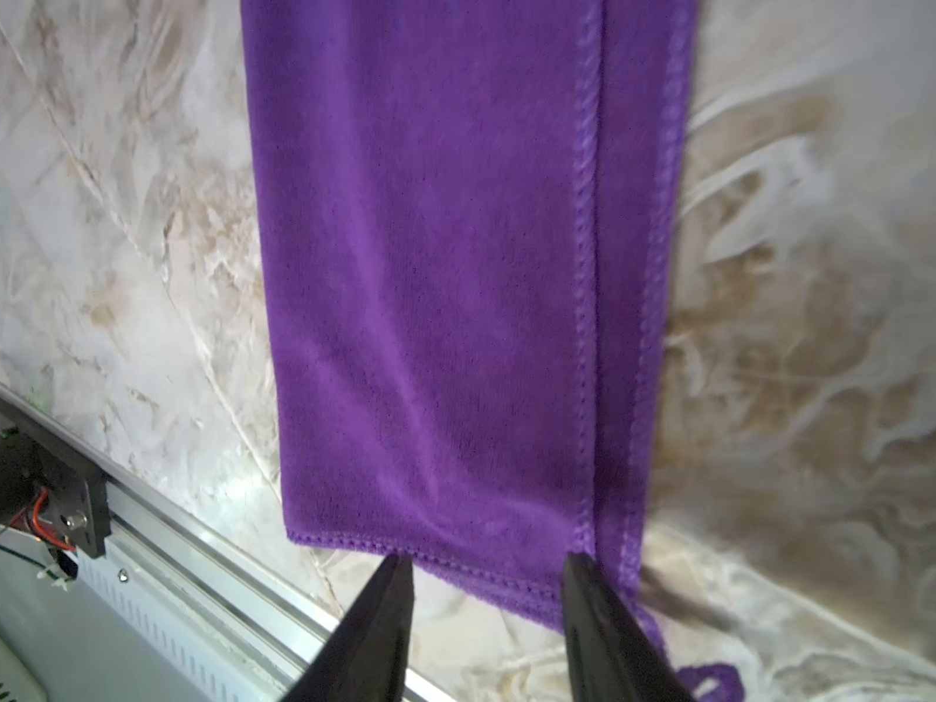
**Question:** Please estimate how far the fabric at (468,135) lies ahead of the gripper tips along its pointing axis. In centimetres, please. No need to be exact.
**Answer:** Roughly 7 cm.

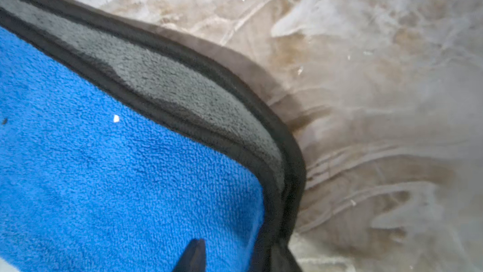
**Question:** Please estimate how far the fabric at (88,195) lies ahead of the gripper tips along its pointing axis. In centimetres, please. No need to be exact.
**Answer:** Roughly 3 cm.

